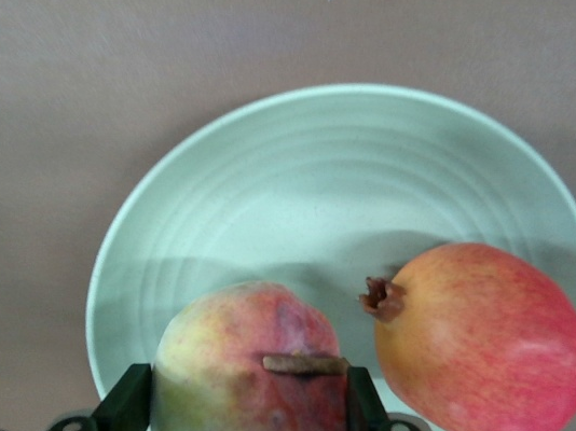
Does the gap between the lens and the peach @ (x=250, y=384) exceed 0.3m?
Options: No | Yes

No

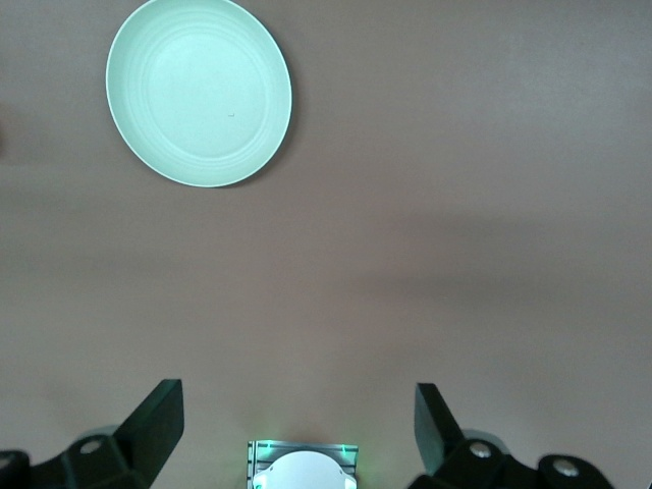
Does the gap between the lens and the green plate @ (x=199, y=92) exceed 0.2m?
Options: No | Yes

Yes

